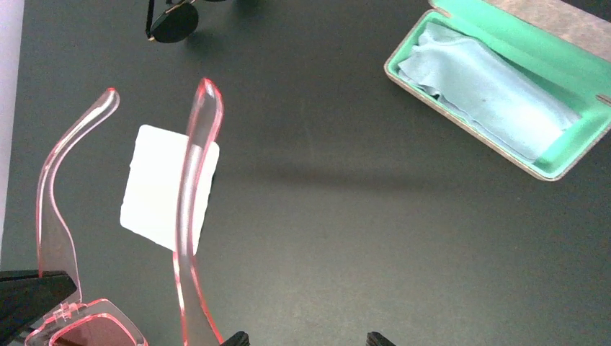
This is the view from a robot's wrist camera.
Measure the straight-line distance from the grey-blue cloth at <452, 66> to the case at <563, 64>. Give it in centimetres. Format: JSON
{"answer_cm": 7.1}

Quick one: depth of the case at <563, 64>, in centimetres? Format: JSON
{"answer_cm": 21.4}

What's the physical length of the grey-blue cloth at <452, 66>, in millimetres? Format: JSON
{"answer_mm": 130}

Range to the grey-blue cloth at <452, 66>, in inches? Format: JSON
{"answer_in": 10.0}

